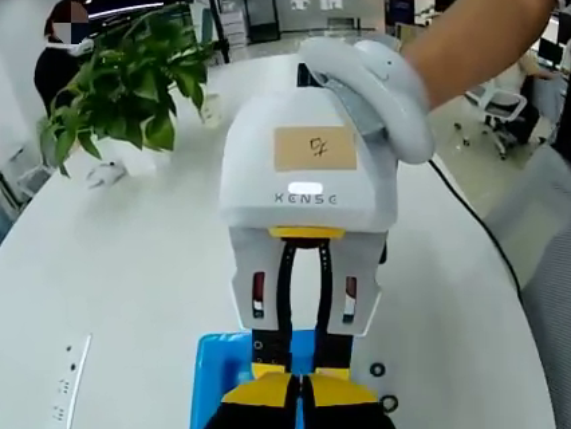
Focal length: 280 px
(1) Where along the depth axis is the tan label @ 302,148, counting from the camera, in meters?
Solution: Close to 0.08 m.
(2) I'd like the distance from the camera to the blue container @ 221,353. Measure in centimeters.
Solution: The blue container @ 221,353 sits about 26 cm away.
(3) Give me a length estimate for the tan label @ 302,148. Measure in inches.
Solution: around 1 in
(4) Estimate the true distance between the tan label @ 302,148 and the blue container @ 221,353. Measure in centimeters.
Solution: Somewhere around 23 cm.
